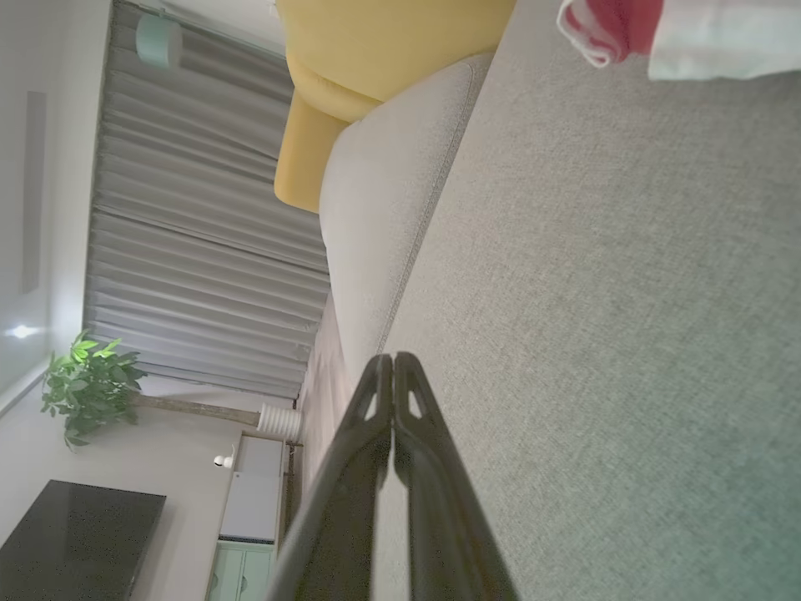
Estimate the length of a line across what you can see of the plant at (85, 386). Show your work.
True size ≈ 71.4 cm
Edge pixels: (43, 404), (134, 367)
Size in the image = √((134 - 43)² + (404 - 367)²) = 98 px
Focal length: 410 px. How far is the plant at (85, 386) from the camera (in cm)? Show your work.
Distance from the camera = focal length · true size / size in the image = 410 · 71.4 / 98 = 298.7 cm
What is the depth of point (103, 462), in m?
2.94
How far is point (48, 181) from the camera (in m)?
3.11
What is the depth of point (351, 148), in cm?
147.7
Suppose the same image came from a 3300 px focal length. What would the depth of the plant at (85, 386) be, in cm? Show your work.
Distance from the camera = focal length · true size / size in the image = 3300 · 71.4 / 98 = 2404.3 cm
